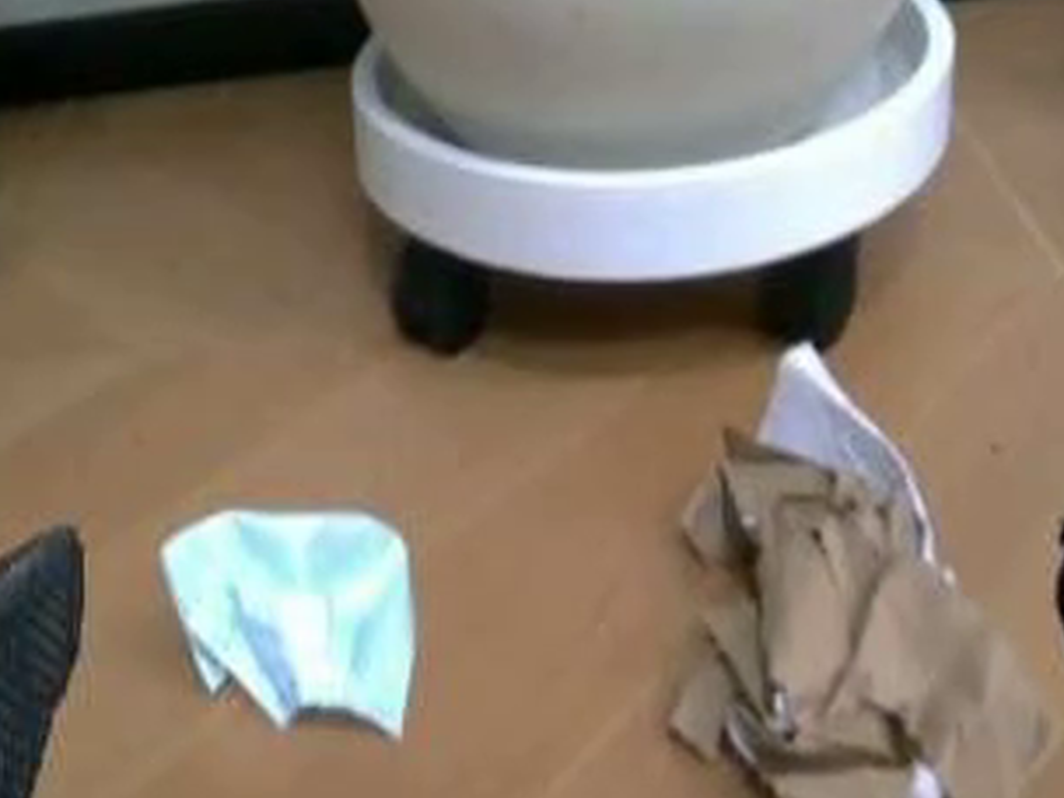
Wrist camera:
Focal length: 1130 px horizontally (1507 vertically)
**Question:** Along the viewing direction, how far away is the white tissue at (x=292, y=600)? Use cm.
**Answer:** around 54 cm

**Question:** How long do you think the white tissue at (x=292, y=600) is? Use cm.
**Answer:** around 11 cm

